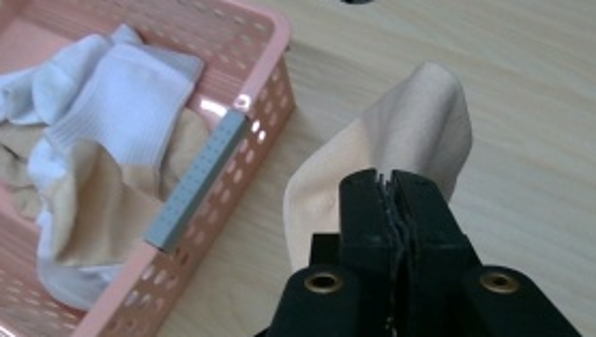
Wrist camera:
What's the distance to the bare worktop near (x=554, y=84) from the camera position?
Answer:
Depth: 310 mm.
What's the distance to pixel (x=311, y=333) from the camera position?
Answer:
Depth: 60 mm.
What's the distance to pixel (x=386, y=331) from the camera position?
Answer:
Depth: 81 mm.
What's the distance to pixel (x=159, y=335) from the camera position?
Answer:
Depth: 289 mm.
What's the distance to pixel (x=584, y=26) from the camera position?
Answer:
Depth: 324 mm.
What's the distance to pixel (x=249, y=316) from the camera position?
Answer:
Depth: 283 mm.
